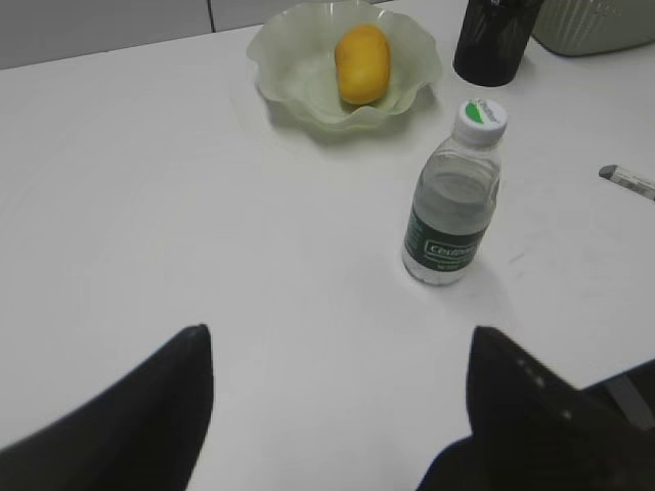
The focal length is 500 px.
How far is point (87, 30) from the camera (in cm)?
60.2
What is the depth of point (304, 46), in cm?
61.4
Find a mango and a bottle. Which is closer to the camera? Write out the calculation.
Mango: pixel (362, 56), depth ~ 55.1 cm
Bottle: pixel (453, 205), depth ~ 35.0 cm
Comparison: 35.0 < 55.1
Closer: bottle
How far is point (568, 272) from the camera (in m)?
0.446
